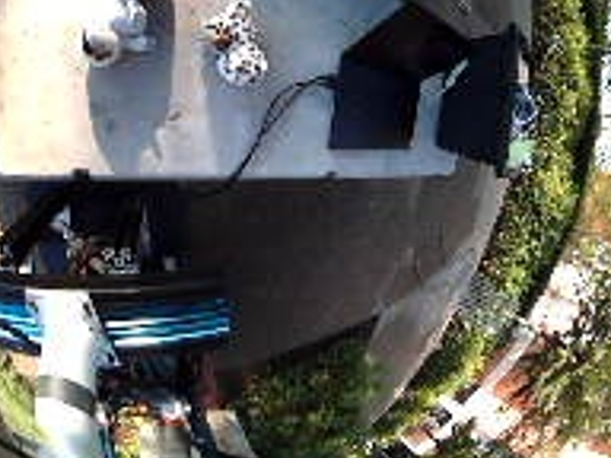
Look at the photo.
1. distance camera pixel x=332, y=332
About 1.940 m.
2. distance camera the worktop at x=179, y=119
About 0.404 m.
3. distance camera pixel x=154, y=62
About 0.324 m.
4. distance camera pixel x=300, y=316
About 1.642 m.
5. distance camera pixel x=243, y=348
About 1.535 m.
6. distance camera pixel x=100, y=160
About 0.366 m.
